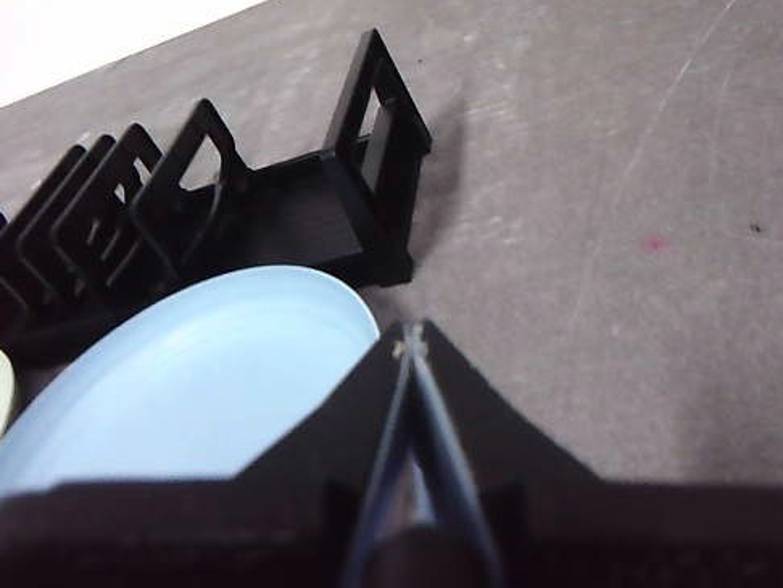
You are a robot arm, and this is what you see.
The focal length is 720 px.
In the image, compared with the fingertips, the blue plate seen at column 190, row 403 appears lower.
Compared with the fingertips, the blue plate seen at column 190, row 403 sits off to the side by 9.9 cm left.
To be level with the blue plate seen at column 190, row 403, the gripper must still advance 15.8 cm.
